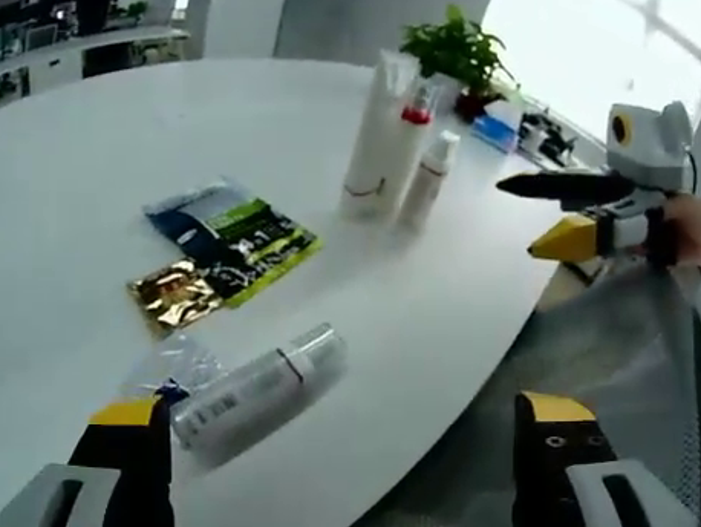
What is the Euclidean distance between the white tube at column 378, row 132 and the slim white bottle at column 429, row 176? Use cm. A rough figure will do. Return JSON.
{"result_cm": 7}
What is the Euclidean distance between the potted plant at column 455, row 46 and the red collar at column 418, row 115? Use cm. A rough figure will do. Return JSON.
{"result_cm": 81}
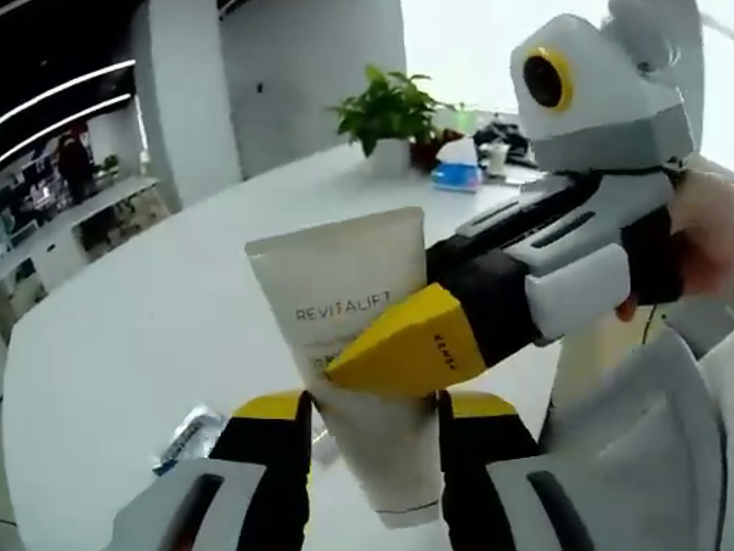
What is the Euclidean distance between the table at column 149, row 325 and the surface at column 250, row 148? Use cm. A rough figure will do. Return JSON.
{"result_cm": 325}
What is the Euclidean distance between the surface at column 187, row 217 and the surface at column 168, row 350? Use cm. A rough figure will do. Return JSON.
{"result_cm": 66}
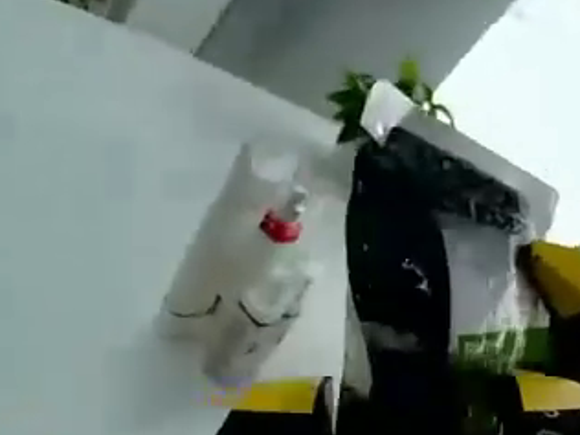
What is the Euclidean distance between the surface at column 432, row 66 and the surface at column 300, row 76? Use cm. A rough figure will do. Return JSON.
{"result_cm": 101}
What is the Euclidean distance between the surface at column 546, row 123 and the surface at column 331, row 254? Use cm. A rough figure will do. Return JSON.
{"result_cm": 195}
